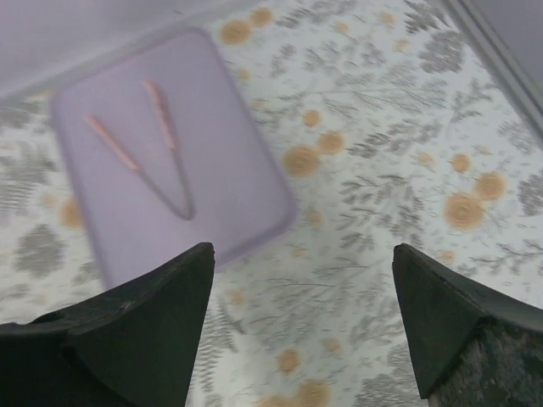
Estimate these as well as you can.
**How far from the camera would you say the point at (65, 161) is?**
462 mm or so.

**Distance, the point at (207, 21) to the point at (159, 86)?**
About 110 mm.

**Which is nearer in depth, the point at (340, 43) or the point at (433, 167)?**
The point at (433, 167).

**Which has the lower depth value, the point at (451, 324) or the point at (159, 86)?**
The point at (451, 324), it seems.

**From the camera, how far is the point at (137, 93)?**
Somewhere near 472 mm.

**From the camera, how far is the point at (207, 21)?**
Roughly 491 mm from the viewpoint.

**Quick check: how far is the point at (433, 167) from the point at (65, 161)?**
The distance is about 429 mm.

